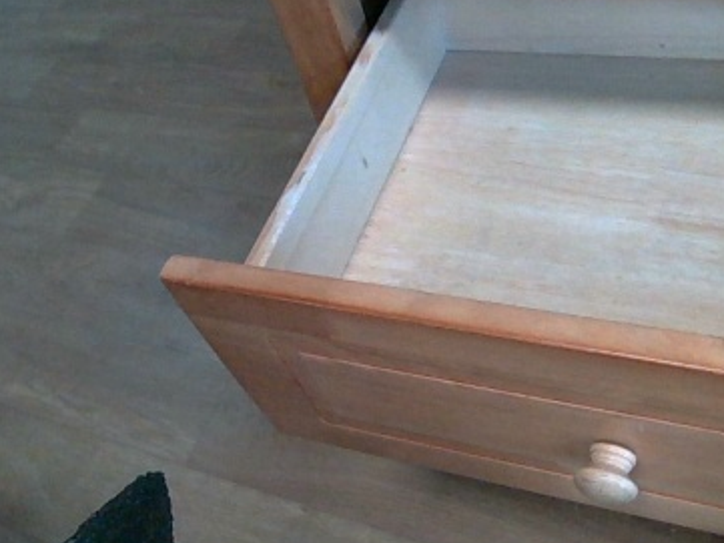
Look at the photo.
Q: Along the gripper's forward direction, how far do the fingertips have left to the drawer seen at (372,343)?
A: approximately 19.2 cm
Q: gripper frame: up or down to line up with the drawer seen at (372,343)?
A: down
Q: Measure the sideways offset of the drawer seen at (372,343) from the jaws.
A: left 2.5 cm
